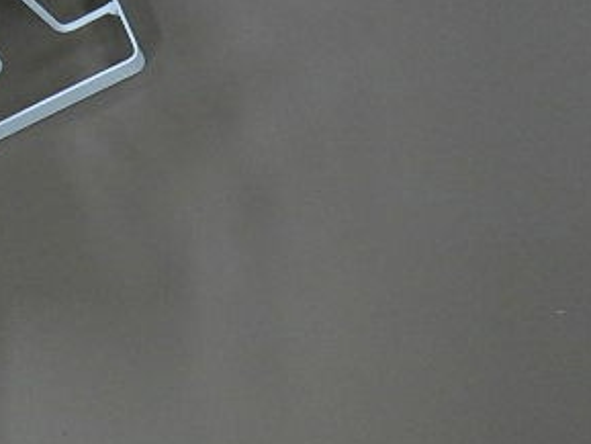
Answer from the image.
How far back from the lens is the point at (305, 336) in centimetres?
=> 39.9
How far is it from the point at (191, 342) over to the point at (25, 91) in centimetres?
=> 13.5
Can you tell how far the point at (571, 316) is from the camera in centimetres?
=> 39.6
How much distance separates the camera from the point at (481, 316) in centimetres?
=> 39.7
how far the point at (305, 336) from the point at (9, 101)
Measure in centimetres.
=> 16.8
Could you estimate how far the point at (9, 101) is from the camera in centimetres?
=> 42.2
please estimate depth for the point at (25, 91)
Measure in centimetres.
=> 42.3
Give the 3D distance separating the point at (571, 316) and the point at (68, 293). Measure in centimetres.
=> 21.2
